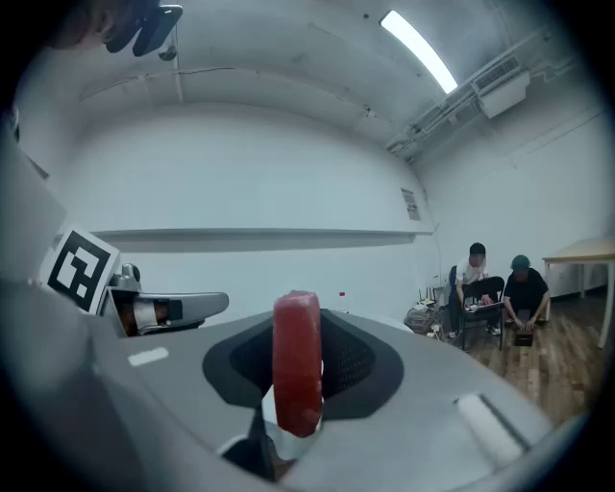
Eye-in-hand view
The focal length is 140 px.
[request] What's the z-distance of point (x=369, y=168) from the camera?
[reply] approximately 6.0ft
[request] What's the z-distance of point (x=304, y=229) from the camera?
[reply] approximately 4.2ft
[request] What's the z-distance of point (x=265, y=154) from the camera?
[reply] approximately 4.2ft
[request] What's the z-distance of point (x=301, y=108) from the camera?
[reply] approximately 4.8ft
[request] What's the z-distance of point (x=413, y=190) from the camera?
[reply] approximately 7.3ft
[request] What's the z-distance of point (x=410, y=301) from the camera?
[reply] approximately 5.9ft
